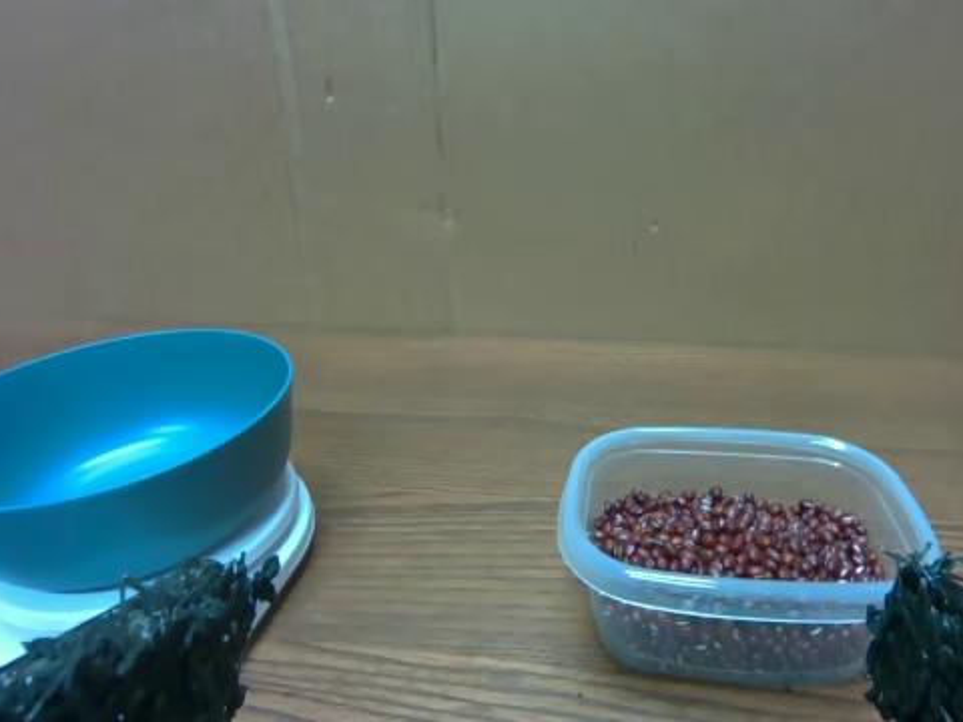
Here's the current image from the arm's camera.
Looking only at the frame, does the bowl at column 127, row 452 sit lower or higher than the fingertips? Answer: higher
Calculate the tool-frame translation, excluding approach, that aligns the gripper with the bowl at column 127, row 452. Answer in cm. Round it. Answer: 26 centimetres to the left, 14 centimetres down
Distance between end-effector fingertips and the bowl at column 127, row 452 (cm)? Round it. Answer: 38 centimetres
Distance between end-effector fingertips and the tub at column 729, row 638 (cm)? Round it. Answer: 20 centimetres
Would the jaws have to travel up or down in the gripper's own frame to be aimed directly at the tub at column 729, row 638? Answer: down
